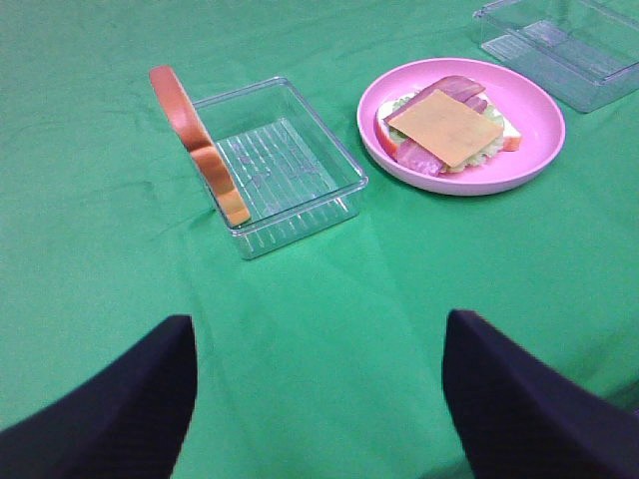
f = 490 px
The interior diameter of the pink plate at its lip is 199 millimetres.
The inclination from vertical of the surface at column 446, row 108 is 87°.
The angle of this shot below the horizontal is 52°.
